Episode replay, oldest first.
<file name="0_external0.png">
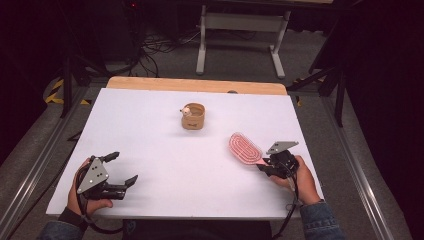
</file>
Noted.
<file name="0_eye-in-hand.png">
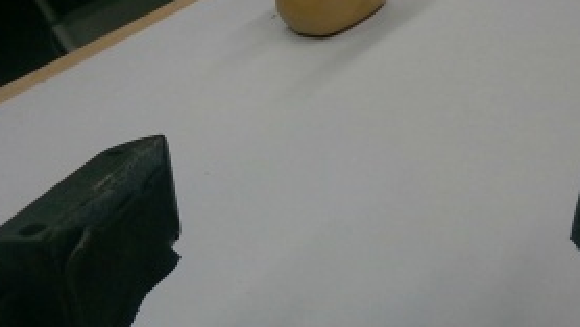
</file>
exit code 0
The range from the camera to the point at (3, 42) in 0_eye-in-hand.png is 150.1 centimeters.
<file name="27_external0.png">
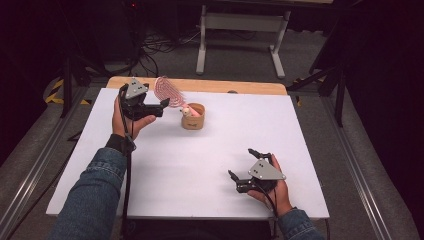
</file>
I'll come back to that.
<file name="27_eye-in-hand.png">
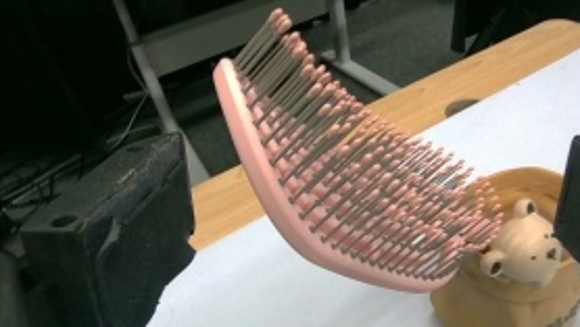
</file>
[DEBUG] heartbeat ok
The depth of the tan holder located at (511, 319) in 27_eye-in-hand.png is 19.7 centimeters.
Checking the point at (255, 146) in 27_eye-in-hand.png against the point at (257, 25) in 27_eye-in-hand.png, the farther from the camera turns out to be the point at (257, 25) in 27_eye-in-hand.png.
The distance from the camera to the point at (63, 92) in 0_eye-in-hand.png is 38.0 centimeters.
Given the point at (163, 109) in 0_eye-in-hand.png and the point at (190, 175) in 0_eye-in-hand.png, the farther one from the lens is the point at (163, 109) in 0_eye-in-hand.png.
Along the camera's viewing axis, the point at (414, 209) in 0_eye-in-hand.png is 18.5 centimeters out.
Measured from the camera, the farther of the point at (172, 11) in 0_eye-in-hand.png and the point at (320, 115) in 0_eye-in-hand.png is the point at (172, 11) in 0_eye-in-hand.png.
